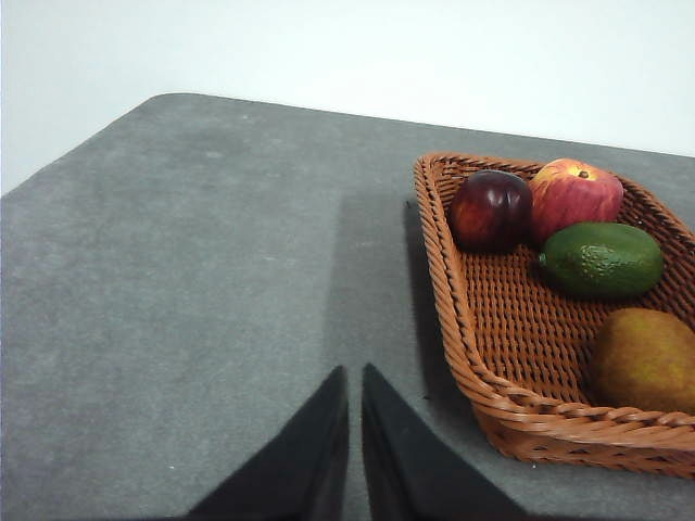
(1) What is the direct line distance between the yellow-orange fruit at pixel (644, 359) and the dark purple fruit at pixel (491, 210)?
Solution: Somewhere around 6.1 in.
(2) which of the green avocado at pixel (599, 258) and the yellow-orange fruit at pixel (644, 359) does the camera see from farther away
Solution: The green avocado is the farther one.
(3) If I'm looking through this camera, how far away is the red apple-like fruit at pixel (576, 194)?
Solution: It's 14.4 in away.
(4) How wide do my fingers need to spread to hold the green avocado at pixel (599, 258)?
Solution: Around 2.1 in, I'd say.
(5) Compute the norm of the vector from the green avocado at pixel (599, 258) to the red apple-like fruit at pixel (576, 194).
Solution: Somewhere around 2.4 in.
